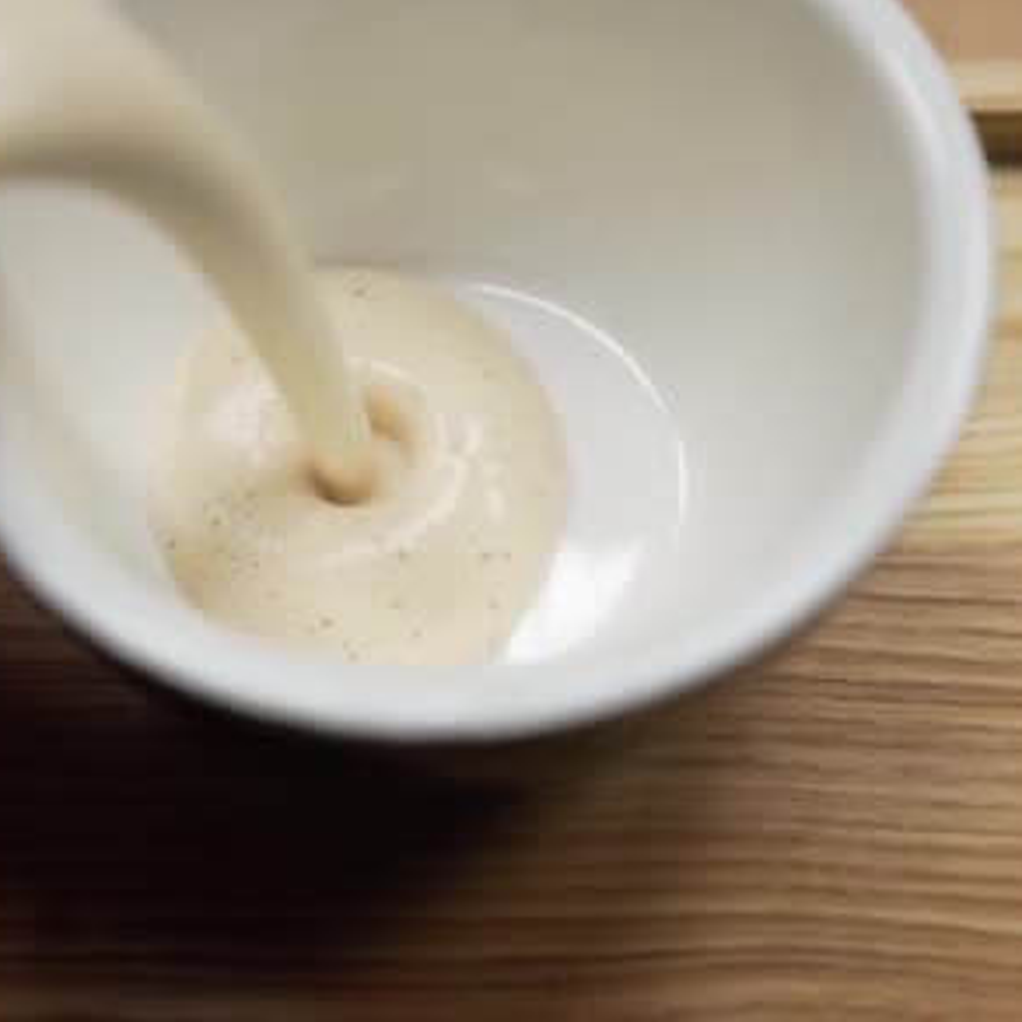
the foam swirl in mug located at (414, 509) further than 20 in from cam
nope
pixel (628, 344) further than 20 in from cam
nope
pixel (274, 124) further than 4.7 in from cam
yep
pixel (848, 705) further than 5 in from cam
yep
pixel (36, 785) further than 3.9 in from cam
yep
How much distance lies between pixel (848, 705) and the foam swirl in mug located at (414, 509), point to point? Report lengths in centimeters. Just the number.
4.5
